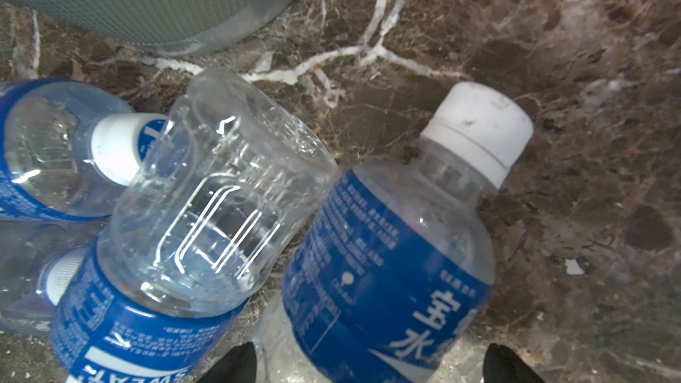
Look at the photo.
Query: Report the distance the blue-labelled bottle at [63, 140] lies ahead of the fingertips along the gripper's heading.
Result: Approximately 5.4 centimetres
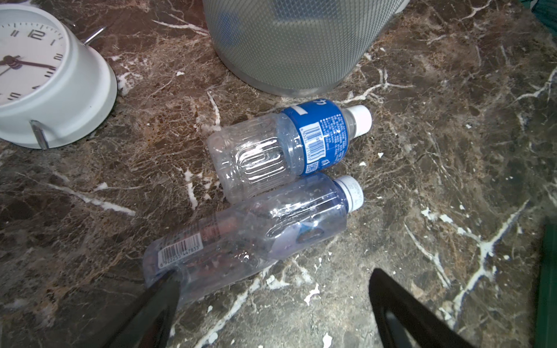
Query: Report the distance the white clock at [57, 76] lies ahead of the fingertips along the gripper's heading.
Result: Approximately 11.4 centimetres
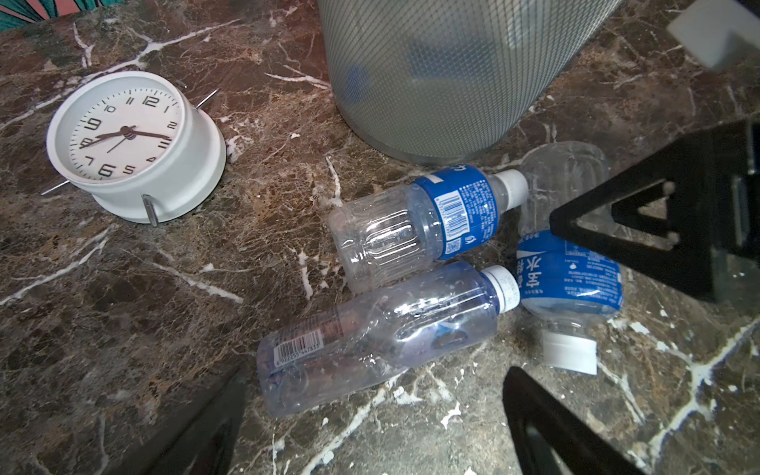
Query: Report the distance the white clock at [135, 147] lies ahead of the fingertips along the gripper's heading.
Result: Approximately 15.8 centimetres
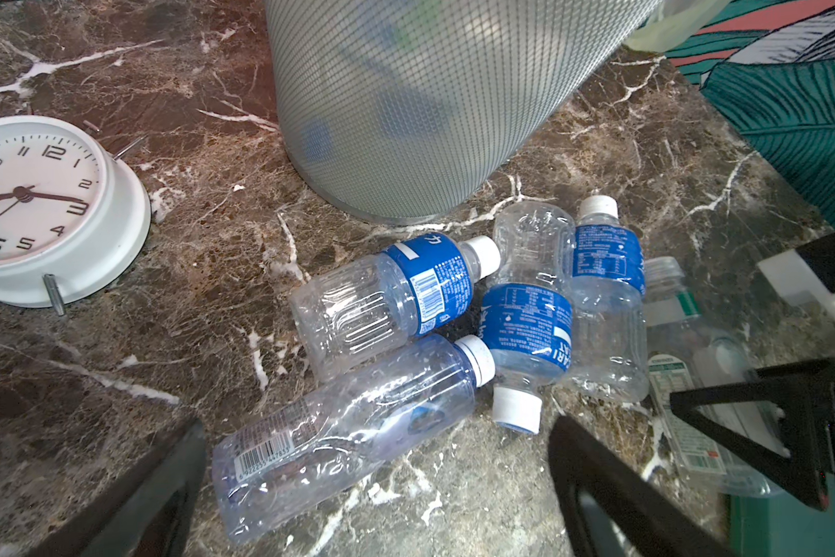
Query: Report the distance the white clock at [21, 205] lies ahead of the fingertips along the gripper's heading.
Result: Approximately 14.3 centimetres
